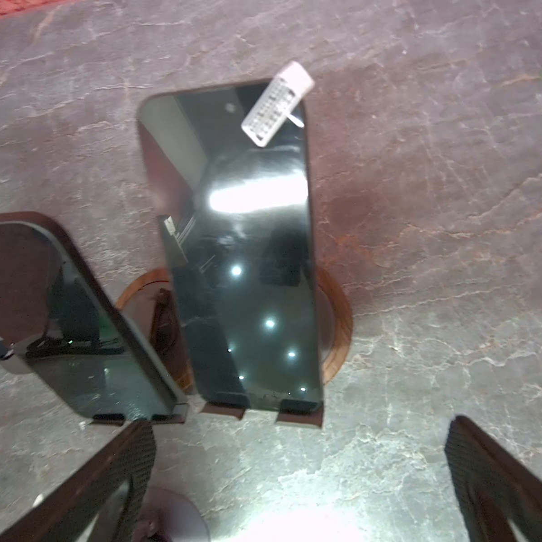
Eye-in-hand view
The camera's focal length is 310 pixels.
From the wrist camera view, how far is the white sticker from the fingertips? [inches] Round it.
4

